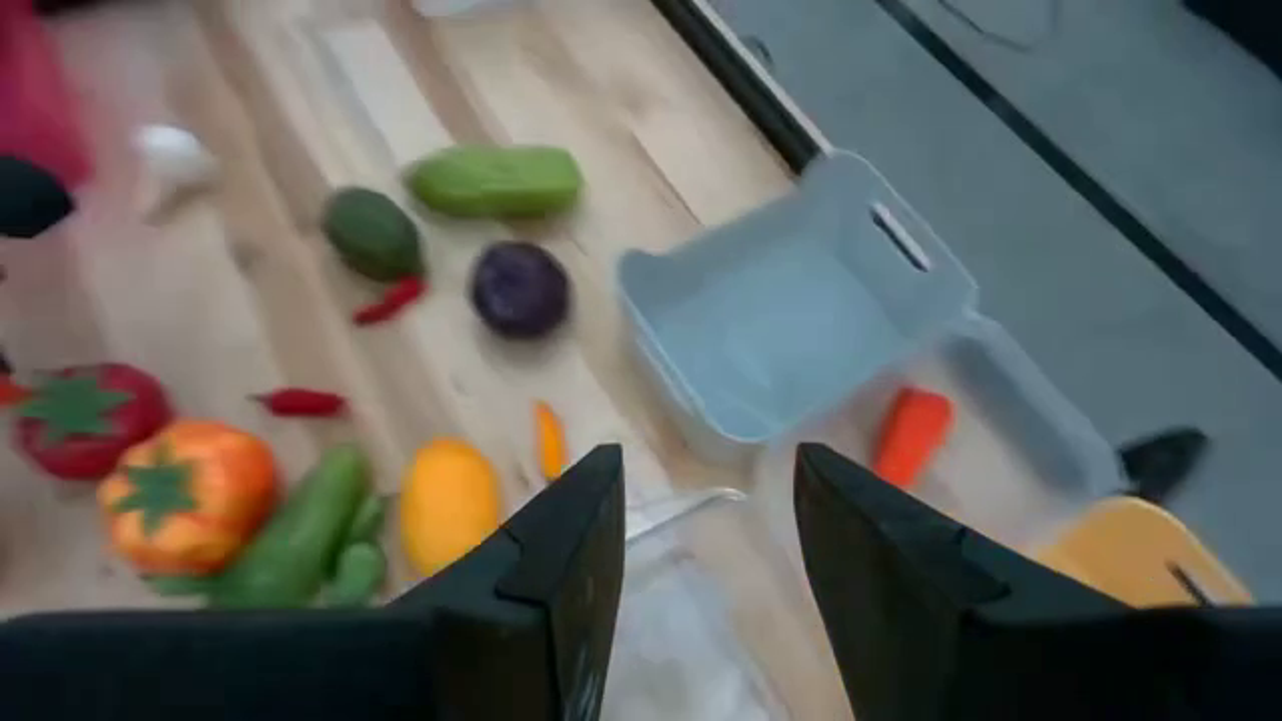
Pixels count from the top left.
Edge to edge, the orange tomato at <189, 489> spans 7.5 cm.
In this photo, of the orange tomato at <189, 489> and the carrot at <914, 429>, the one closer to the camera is the orange tomato.
